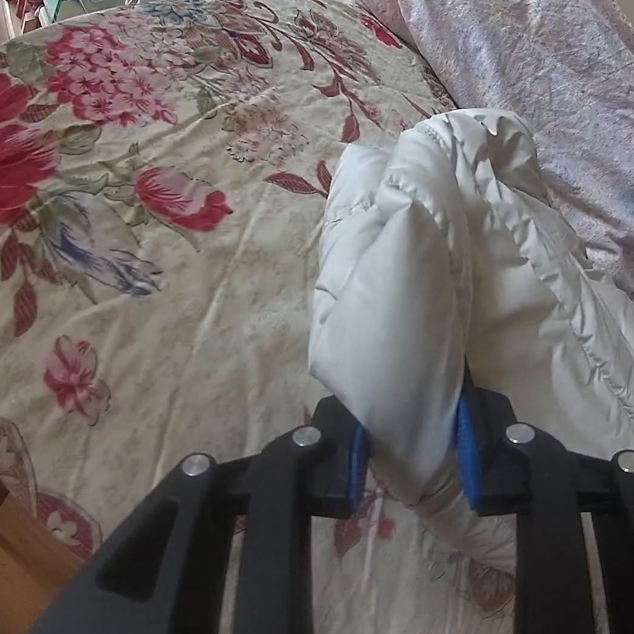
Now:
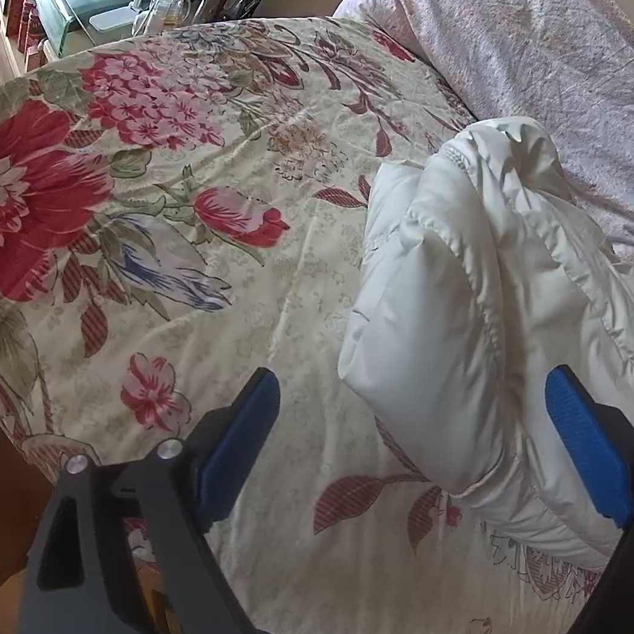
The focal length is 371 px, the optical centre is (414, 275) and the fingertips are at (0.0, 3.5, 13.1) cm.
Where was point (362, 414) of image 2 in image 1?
[289, 415]
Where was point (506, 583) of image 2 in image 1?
[443, 599]
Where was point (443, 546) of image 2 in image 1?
[372, 558]
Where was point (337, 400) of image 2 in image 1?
[262, 398]
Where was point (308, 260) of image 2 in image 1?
[248, 247]
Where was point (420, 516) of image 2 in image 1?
[349, 526]
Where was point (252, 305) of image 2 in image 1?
[182, 292]
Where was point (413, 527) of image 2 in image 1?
[340, 537]
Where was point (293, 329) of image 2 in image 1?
[222, 321]
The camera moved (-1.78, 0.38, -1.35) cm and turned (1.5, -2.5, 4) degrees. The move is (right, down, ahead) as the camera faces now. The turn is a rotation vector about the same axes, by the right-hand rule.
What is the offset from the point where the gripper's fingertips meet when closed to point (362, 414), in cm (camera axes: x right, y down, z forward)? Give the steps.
In image 1: (289, 415)
Lens distortion: too large to triangulate
Depth ≈ 15.3 cm
Right of the camera ≈ -2.3 cm
Down from the camera ≈ 6.1 cm
Offset = (right, down, depth) − fingertips = (-2.3, 6.1, 15.3) − (0.0, 3.5, 13.1) = (-2.3, 2.6, 2.2) cm
Is that point where the fingertips would close? no
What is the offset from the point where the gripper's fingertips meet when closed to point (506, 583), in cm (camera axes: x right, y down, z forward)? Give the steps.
In image 1: (443, 599)
Lens distortion: too large to triangulate
Depth ≈ 15.0 cm
Right of the camera ≈ 5.2 cm
Down from the camera ≈ 17.4 cm
Offset = (right, down, depth) − fingertips = (5.2, 17.4, 15.0) − (0.0, 3.5, 13.1) = (5.2, 13.9, 1.9) cm
Is that point where the fingertips would close? no
